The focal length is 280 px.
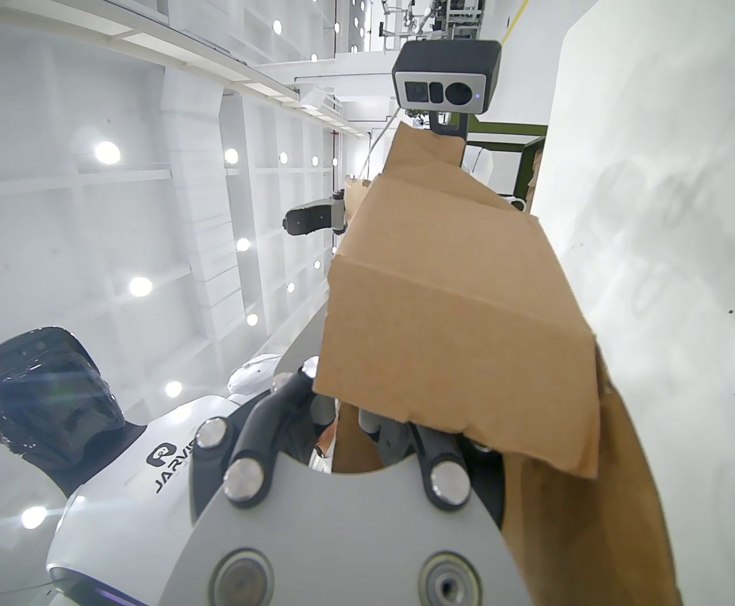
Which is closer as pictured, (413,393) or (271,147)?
(413,393)

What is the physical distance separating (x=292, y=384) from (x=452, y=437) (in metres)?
0.045

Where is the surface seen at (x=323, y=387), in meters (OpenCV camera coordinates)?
(-0.009, 0.024, 0.066)

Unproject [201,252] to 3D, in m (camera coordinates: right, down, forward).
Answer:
(-2.464, -0.555, 4.227)

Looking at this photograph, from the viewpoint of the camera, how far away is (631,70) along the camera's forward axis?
26.8 centimetres

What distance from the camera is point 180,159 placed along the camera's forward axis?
3.800 meters

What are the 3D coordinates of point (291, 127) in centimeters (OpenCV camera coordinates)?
(-141.8, -334.5, 562.3)

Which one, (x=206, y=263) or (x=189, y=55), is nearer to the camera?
(x=189, y=55)

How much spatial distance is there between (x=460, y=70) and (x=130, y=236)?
471.2 cm

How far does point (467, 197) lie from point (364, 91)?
5.613 meters

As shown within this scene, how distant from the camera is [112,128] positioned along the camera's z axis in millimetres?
3203

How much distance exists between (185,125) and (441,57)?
4933 mm

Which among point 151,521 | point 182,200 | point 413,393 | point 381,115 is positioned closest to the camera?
point 413,393

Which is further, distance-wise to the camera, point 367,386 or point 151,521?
point 151,521

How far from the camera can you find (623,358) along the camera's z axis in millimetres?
268

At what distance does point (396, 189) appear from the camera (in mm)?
114

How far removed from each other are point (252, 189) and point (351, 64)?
2743 mm

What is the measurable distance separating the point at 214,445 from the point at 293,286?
661.1 cm

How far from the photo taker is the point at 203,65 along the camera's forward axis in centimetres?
346.8

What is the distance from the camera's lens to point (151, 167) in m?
3.721

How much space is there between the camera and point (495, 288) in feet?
0.234

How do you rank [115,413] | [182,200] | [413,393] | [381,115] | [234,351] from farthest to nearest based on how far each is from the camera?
1. [381,115]
2. [234,351]
3. [182,200]
4. [115,413]
5. [413,393]

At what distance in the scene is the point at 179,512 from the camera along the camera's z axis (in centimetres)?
28.2
